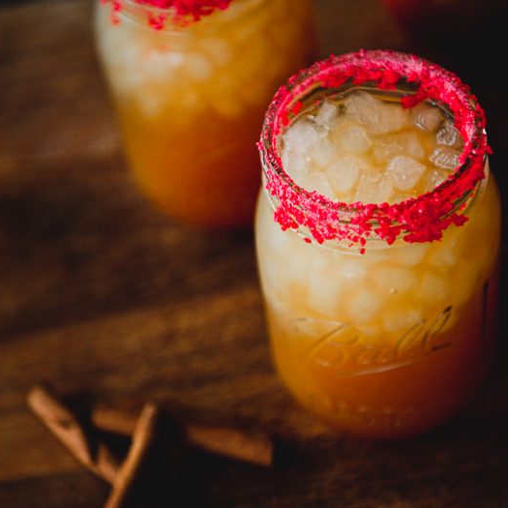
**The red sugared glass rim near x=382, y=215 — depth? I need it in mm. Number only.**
470

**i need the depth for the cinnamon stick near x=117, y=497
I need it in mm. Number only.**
545

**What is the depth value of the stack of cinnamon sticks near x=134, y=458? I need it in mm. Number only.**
551

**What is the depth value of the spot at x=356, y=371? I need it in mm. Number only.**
529

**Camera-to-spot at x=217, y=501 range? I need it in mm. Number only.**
557

